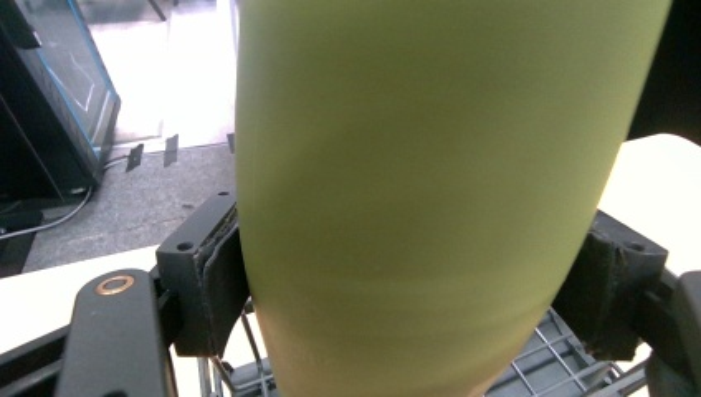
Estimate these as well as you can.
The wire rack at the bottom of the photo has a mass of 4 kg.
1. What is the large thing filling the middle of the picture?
A smooth, yellow-green tapered object
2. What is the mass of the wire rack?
4 kg
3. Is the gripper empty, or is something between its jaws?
Something is between its jaws.
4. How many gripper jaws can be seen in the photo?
Two gripper jaws can be seen.
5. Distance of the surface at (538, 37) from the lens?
Around 1.7 in.
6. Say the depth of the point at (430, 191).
It's about 2.1 in away.
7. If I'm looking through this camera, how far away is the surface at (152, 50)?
Close to 85.0 in.
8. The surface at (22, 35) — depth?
36.9 in, roughly.
